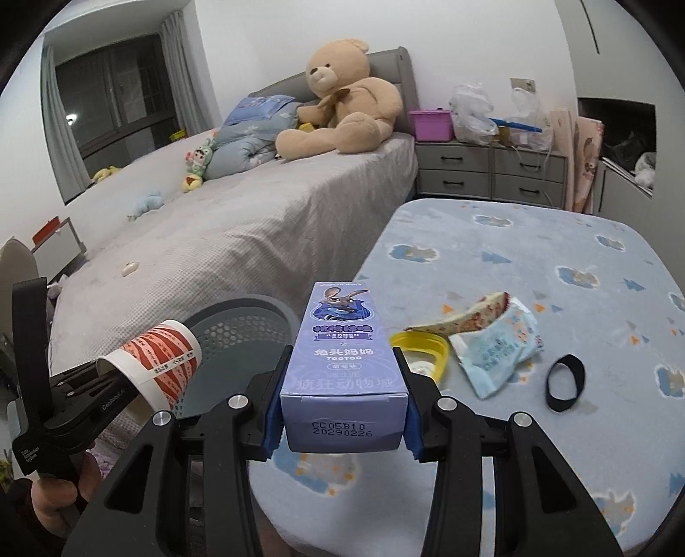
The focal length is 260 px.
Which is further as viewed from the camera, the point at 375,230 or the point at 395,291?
the point at 375,230

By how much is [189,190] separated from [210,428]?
1807 millimetres

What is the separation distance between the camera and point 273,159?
4.849 ft

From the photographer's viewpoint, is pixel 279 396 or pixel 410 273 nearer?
pixel 279 396

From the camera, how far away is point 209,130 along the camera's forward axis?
1.705 meters

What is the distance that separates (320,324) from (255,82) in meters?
2.768

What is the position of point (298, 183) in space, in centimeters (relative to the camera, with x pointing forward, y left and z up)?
(72.1, 13.1, 30.4)

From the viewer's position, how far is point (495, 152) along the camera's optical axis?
1.129 meters

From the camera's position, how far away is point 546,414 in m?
0.173

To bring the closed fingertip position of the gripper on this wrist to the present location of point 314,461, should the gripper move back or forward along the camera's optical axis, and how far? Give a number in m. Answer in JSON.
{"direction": "forward", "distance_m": 0.070}

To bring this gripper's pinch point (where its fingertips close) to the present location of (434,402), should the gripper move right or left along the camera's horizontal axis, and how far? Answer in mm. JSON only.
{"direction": "right", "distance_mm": 28}

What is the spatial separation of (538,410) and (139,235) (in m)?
1.230

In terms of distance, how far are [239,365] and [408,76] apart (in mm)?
1864

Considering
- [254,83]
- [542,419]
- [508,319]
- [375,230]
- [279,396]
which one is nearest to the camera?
[279,396]

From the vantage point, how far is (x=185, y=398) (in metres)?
0.356

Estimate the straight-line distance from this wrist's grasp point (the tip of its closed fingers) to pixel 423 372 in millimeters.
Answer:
146

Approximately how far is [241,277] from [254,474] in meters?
0.404

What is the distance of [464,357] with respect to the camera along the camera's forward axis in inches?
9.43

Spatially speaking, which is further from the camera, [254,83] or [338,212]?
[254,83]

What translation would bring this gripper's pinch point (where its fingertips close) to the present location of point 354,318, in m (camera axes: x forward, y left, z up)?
(0.004, -0.005, 0.021)

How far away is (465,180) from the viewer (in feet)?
4.364

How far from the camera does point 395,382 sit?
85 mm

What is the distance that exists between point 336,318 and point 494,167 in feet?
4.992

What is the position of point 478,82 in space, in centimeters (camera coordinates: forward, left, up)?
(110.6, -85.3, 128.4)

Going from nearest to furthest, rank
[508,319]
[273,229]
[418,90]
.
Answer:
[508,319]
[273,229]
[418,90]

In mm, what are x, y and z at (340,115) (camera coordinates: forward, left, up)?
(1268, 16, 979)

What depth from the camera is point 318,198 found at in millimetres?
708
